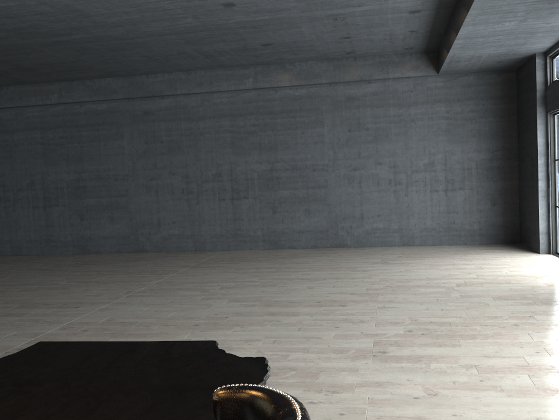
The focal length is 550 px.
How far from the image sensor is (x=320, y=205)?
12.9 meters

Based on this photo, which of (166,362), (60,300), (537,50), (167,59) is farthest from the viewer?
(167,59)

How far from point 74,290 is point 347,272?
4586 mm

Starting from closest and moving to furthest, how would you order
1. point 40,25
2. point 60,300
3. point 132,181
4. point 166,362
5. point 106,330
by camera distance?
point 166,362
point 106,330
point 60,300
point 40,25
point 132,181

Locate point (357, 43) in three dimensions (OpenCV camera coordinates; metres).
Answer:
(1.58, -3.37, 11.15)

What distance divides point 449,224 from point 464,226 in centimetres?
33

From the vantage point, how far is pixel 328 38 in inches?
420

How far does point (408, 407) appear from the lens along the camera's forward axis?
12.8 feet

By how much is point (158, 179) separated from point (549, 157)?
28.8 ft

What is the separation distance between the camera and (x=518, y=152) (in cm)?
1193

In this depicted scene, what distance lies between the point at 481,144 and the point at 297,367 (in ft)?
29.3

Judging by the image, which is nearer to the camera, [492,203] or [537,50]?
[537,50]

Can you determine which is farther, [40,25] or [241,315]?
[40,25]

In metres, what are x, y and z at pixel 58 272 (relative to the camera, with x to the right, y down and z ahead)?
(-4.44, 1.26, 11.21)

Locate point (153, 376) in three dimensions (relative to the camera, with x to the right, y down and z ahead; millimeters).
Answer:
(-485, 642, 2145)

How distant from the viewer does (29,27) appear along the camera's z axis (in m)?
9.13

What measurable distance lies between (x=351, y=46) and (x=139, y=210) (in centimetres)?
651

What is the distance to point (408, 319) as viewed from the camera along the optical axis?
626cm

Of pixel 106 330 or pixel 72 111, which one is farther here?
pixel 72 111

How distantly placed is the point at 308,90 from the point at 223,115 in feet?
6.99

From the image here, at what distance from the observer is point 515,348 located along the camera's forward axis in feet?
16.5

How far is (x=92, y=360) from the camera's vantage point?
7.81 feet

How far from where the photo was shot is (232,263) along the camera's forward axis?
11.3m
